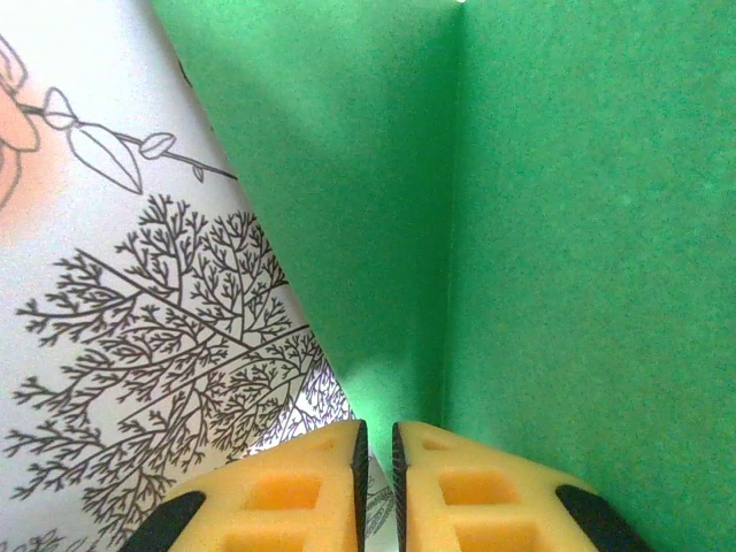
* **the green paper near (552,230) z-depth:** 72 mm
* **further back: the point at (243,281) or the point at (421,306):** the point at (421,306)
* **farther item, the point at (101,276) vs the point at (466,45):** the point at (466,45)
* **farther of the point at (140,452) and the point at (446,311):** the point at (446,311)
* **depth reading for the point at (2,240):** 56 mm
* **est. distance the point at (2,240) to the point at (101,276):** 13 mm
